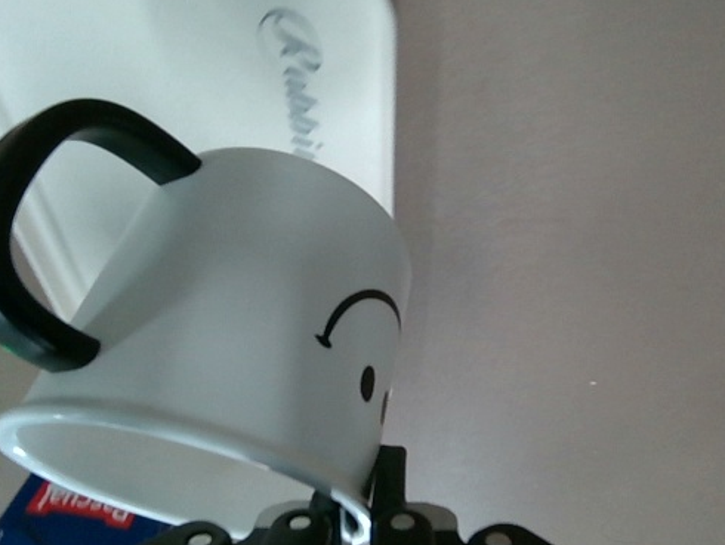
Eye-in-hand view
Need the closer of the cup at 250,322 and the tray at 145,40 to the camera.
The cup, by the look of it.
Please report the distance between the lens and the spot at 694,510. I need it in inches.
Maybe 18.4 in.
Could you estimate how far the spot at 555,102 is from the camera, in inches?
10.4 in from the camera.
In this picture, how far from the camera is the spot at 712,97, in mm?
Roughly 253 mm.
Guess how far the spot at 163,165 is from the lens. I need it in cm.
Close to 14.8 cm.
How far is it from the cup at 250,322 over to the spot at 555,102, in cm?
Roughly 20.3 cm.
